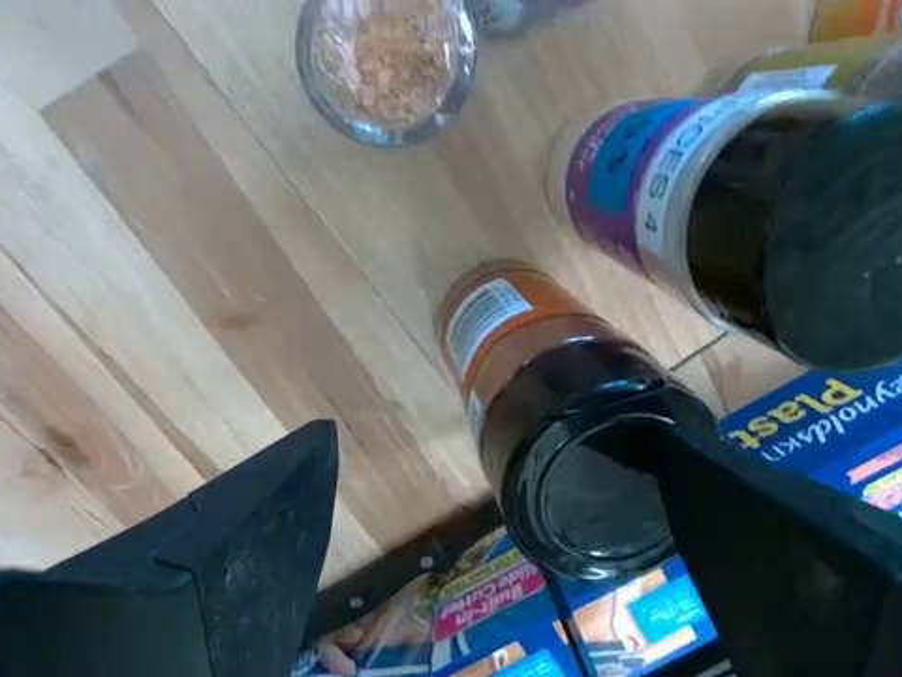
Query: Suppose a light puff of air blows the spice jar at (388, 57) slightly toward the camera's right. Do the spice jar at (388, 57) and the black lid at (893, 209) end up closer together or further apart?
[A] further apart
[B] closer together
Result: B
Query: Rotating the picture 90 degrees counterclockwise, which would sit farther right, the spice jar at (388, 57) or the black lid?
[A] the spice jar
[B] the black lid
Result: B
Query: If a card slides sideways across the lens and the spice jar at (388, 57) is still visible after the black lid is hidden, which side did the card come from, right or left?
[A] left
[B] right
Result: B
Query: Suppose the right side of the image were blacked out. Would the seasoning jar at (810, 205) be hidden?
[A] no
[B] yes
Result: B
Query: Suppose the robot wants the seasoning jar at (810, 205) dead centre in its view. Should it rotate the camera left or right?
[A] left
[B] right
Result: B
